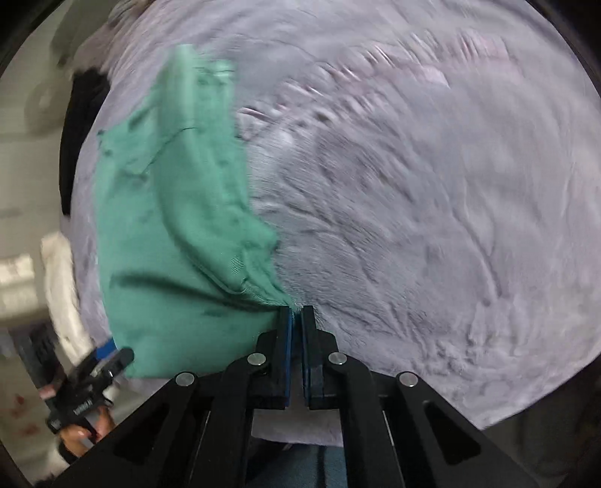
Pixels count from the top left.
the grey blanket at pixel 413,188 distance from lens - 0.085 meters
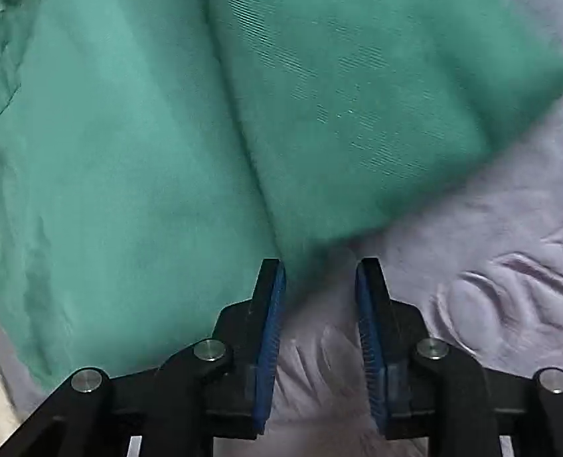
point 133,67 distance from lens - 0.169 meters
